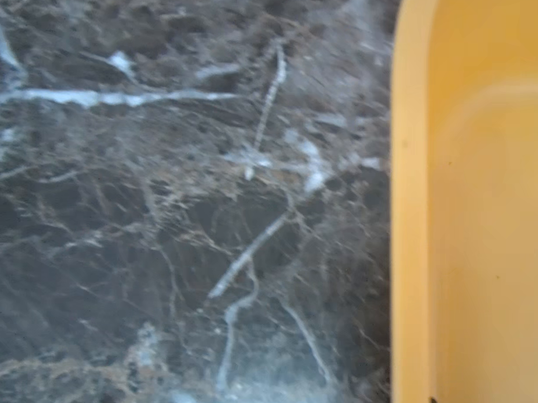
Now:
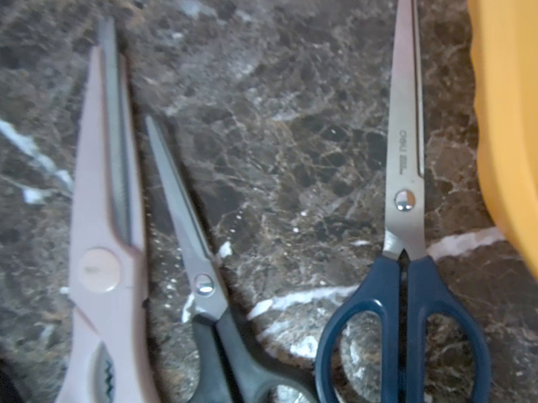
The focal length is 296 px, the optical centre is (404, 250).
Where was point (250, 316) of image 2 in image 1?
out of view
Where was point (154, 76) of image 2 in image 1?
out of view
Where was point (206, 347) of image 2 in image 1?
out of view
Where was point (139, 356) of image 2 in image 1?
out of view
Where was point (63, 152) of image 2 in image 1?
out of view
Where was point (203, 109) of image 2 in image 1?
out of view
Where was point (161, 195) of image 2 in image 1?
out of view
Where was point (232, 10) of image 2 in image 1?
out of view
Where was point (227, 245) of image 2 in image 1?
out of view
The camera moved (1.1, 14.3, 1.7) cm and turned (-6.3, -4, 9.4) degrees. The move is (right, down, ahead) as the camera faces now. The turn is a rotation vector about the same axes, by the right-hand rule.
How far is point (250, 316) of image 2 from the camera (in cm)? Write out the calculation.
Same point in image 1: out of view, so can't triangulate
Depth ≈ 12.4 cm
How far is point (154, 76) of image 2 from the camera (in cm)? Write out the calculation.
Same point in image 1: out of view, so can't triangulate
Depth ≈ 11.6 cm
